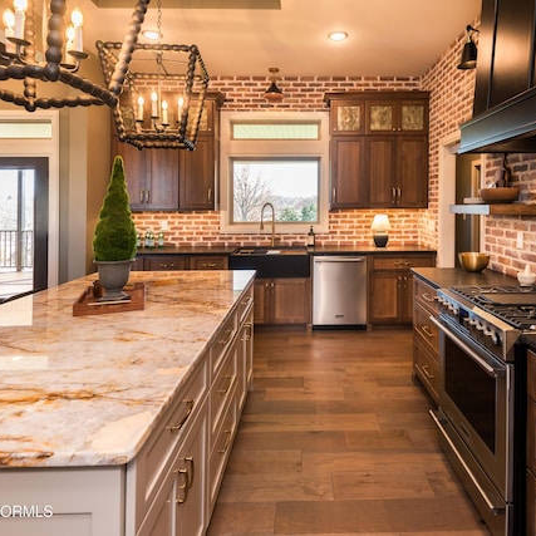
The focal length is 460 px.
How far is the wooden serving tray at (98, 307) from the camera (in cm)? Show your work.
Opposite edges: (73, 303), (145, 296)
Actual size ≈ 33.8 cm
Apparent size = √((145 - 73)² + (303 - 296)²) = 72 px
Distance = focal length · actual size / apparent size = 460 · 33.8 / 72 = 215.9 cm
